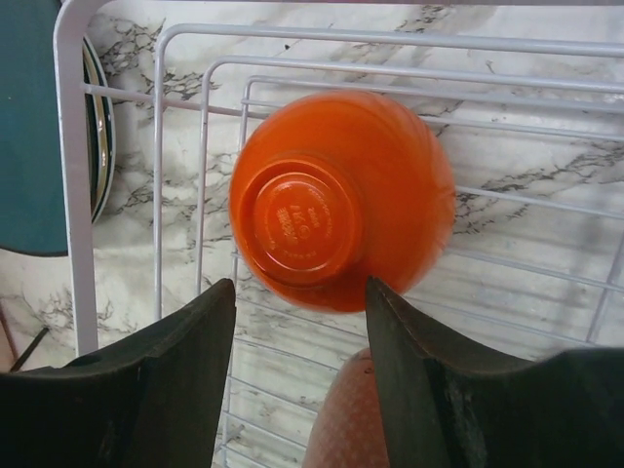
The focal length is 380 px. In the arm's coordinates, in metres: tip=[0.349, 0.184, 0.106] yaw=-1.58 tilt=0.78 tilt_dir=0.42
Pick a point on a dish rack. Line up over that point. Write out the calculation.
Dish rack: pixel (73, 195)
Where the gripper would land: (301, 285)
Error right in the image ≈ -0.082 m
Error up in the image ≈ 0.036 m
Image right, in the arm's axes = (cos(yaw), sin(yaw)) = (cos(-1.58), sin(-1.58)) = (-0.009, -1.000)
Image up, in the arm's axes = (-sin(yaw), cos(yaw)) = (1.000, -0.009)
Move = error right * image right + error up * image up = -0.082 * (-0.009, -1.000) + 0.036 * (1.000, -0.009) = (0.037, 0.082) m
Target = tip + move = (0.349, 0.184) + (0.037, 0.082) = (0.386, 0.266) m
Distance to move = sqrt(0.037^2 + 0.082^2) = 0.090 m
Lined up to begin with (within 0.02 m)? 0.090 >= 0.02, so no
